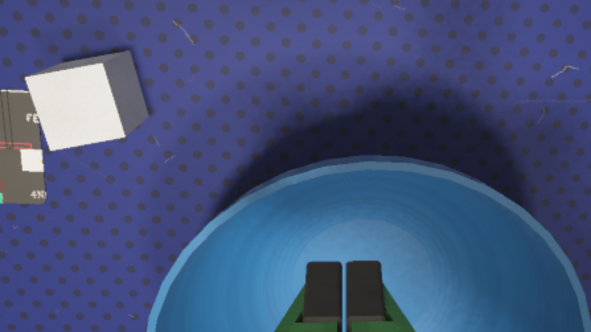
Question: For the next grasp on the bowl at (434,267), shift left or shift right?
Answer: right

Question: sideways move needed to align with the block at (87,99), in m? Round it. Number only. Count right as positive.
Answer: -0.10

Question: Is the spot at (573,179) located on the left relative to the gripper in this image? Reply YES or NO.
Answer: NO

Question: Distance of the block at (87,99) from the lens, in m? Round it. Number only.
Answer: 0.22

